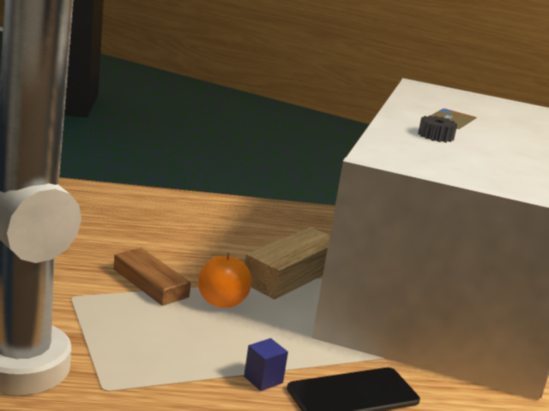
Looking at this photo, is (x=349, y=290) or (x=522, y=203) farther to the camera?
(x=349, y=290)

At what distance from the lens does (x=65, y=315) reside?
1.09m

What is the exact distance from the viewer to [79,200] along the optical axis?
1.42m

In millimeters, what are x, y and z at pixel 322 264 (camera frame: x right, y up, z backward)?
(70, -87, -1270)

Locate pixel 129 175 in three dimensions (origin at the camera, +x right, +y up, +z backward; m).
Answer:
(-0.585, 0.123, -3.484)

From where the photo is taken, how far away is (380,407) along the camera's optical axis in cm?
99.0

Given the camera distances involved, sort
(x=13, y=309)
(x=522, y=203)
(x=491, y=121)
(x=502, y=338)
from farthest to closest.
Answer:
(x=491, y=121) > (x=502, y=338) > (x=522, y=203) > (x=13, y=309)

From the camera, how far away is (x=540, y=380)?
3.434 feet

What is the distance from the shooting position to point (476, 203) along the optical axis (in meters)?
0.99

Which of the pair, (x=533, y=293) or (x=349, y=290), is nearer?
(x=533, y=293)

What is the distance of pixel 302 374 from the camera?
1042mm

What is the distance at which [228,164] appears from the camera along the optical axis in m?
3.74

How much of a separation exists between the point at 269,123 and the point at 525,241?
3.41 meters

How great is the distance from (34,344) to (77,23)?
3166 millimetres

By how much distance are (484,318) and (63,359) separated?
19.53 inches

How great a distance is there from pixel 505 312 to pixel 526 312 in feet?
0.08

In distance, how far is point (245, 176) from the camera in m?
3.64

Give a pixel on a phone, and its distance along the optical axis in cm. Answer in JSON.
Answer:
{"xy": [354, 391], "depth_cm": 101.0}
